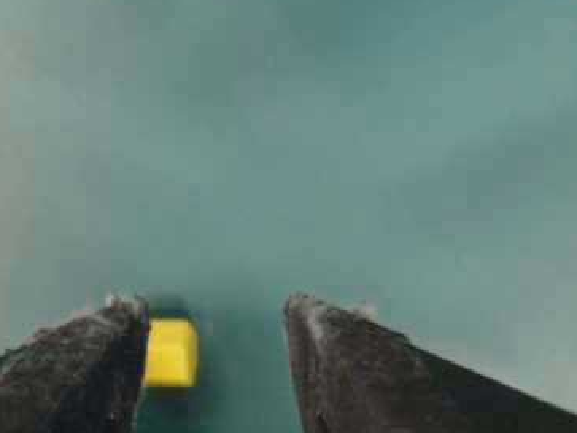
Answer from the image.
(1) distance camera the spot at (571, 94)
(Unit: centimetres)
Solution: 21.5 cm
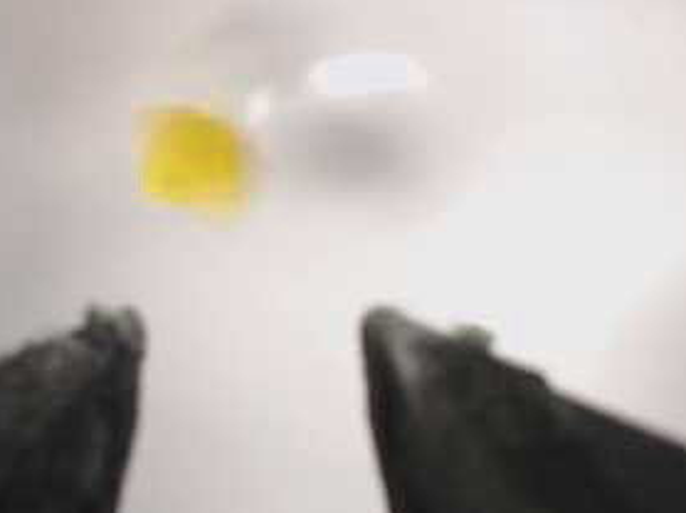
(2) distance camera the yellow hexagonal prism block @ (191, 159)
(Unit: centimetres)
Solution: 26.6 cm
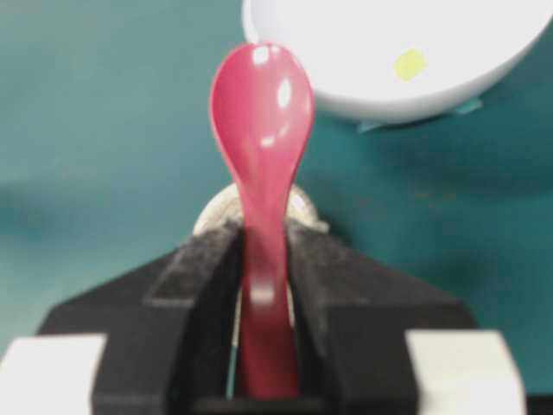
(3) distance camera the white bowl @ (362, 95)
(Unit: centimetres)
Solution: 24.0 cm
